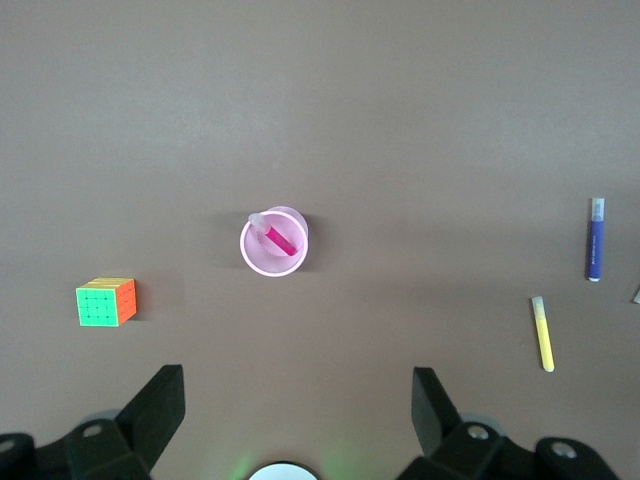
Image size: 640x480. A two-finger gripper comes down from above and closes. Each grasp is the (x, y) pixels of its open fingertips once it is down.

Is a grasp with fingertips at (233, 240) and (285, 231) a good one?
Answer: Yes

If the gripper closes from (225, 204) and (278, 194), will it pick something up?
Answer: No

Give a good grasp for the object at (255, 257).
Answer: [[245, 272], [276, 251]]

